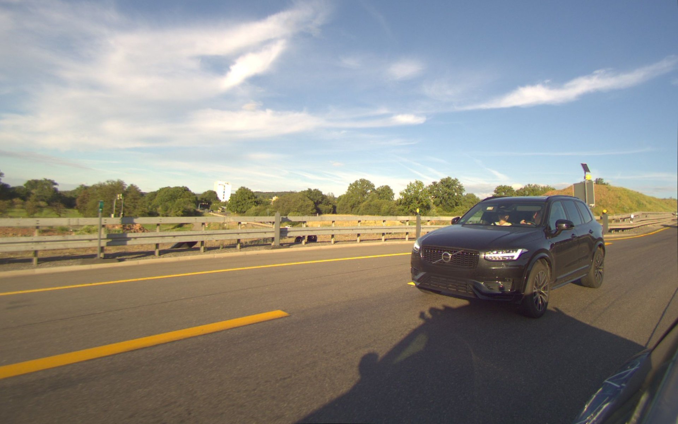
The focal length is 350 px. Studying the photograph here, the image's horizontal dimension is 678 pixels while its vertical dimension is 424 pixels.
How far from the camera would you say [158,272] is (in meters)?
7.81

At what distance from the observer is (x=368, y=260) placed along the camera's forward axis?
989cm

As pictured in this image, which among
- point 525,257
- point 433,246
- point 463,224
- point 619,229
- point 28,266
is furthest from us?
point 619,229

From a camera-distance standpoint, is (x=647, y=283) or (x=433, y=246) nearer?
(x=433, y=246)

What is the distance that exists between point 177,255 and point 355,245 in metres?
6.57

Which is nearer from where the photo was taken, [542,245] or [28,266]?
[542,245]

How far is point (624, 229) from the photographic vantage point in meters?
23.4

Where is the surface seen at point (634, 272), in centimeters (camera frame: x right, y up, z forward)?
(717, -148, 839)

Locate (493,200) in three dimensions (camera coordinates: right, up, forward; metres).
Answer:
(3.09, 0.13, 6.83)

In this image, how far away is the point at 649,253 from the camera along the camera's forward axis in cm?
1204

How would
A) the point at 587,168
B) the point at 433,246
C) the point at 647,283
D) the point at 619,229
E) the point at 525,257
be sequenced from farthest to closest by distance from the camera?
the point at 619,229 > the point at 587,168 > the point at 647,283 > the point at 433,246 > the point at 525,257

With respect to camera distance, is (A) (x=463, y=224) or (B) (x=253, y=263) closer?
(A) (x=463, y=224)

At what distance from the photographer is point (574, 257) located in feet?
18.5

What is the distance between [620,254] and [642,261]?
1547 mm

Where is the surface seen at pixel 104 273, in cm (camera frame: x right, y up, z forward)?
(-501, -138, 762)

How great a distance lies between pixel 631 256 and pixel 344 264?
940cm

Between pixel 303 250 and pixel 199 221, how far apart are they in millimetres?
3525

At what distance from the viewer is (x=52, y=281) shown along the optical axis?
6.75m

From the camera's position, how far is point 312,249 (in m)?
12.5

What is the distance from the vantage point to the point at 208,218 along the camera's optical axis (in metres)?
10.9

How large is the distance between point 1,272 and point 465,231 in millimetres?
9143

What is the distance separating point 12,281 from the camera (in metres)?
6.84

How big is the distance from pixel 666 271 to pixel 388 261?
6701 mm
